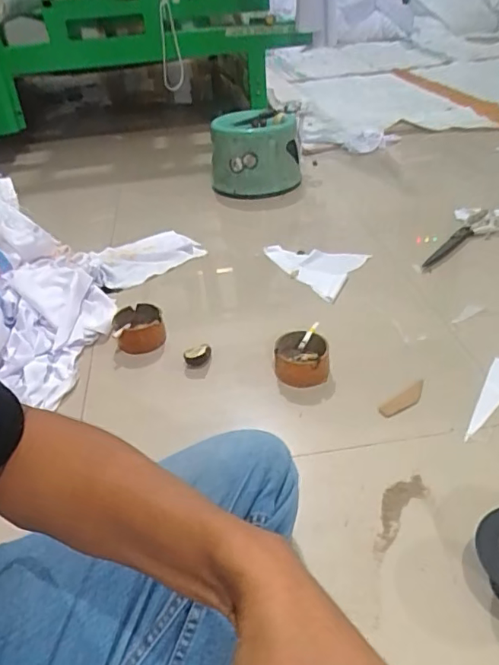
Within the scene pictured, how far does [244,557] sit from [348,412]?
1.647 feet

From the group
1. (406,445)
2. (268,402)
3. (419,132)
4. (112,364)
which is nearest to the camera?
(406,445)

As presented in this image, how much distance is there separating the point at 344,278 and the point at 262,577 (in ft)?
2.781

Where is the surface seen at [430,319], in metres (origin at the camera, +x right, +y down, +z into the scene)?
(0.311, -0.023, 0.909)

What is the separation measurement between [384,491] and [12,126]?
1906 mm

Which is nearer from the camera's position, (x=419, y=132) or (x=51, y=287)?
(x=51, y=287)

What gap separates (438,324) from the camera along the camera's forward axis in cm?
89.6

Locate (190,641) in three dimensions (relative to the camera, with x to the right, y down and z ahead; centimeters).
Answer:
(-4.7, 24.6, 41.9)

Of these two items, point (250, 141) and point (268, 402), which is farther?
point (250, 141)

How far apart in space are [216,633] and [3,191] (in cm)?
126.0

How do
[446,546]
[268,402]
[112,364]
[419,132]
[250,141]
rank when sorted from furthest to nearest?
[419,132], [250,141], [112,364], [268,402], [446,546]

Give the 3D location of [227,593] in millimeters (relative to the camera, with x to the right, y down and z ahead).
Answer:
(-11, 130, 263)

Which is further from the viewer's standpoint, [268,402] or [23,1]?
[23,1]

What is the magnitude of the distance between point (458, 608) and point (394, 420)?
10.12 inches

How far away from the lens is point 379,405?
74.7 cm

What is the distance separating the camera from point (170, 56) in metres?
2.032

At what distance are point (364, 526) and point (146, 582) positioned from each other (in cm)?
27.5

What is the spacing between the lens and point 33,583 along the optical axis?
1.362 ft

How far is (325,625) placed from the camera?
23.7 centimetres

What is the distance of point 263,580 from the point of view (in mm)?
248

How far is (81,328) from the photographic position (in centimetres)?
92.5

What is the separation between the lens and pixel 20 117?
1958 millimetres

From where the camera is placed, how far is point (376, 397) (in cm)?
76.2
